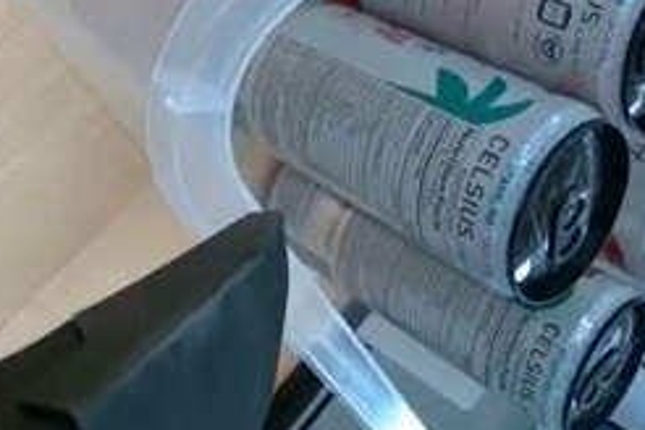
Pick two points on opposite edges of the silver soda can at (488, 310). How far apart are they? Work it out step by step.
Actual size ~ 15.6 cm
Edge pixels: (268, 200), (630, 381)
Size in the image = sqrt((630 - 268)**2 + (381 - 200)**2) = 405 px
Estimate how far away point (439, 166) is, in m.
0.231
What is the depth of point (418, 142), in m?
0.236
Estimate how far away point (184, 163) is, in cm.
14.9
